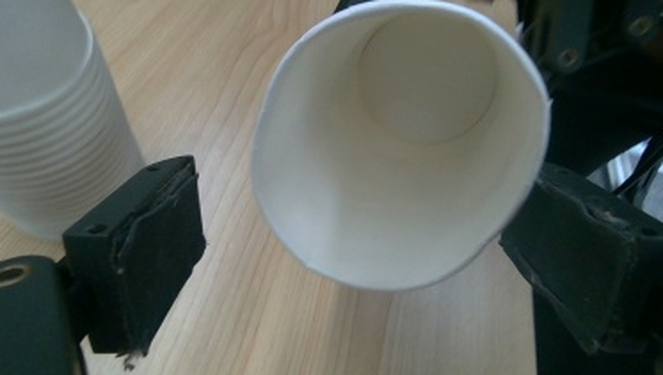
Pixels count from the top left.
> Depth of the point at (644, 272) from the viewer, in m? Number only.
0.067
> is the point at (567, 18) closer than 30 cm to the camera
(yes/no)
yes
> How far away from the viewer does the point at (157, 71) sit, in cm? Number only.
27.3
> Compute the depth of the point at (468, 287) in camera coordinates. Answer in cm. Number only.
23.6
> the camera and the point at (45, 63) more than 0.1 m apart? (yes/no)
yes
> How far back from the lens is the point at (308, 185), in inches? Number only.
3.8
